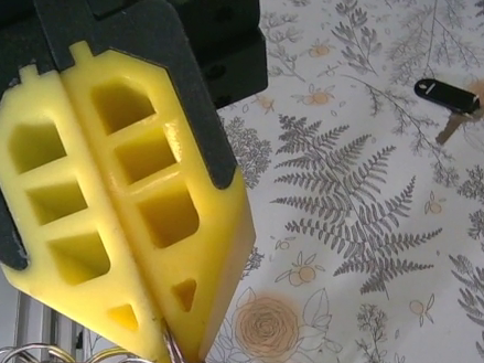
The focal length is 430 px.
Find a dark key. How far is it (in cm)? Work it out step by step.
Position in the image: (447, 95)
Opposite edges: (415, 84), (480, 108)
Size in the image = sqrt((480 - 415)^2 + (108 - 84)^2) = 69 px
Real size: about 5.1 cm
Distance = focal length * real size / size in the image = 430 * 5.1 / 69 = 31.8 cm
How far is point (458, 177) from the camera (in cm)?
29.7
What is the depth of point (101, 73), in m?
0.08
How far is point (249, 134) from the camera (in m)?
0.34
